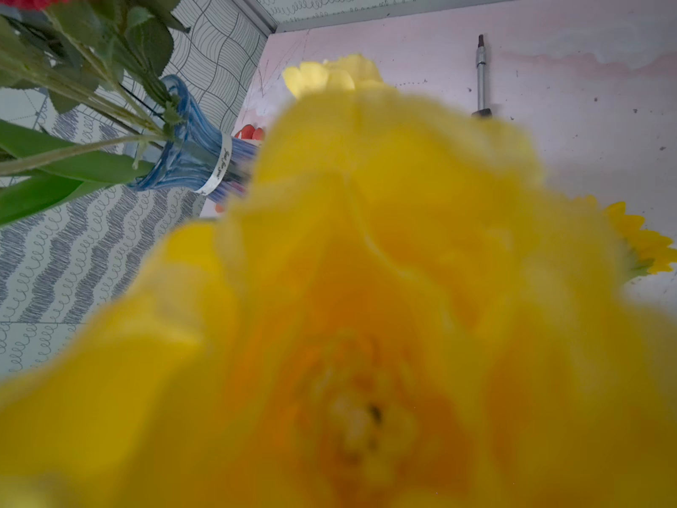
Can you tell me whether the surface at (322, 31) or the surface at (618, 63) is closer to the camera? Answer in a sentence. The nearer to the camera, of the surface at (322, 31) and the surface at (618, 63), is the surface at (618, 63).
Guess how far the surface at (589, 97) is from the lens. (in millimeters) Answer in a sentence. The camera is separated from the surface at (589, 97) by 251 mm.
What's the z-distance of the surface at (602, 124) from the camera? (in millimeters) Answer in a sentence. The surface at (602, 124) lies at roughly 242 mm from the camera.
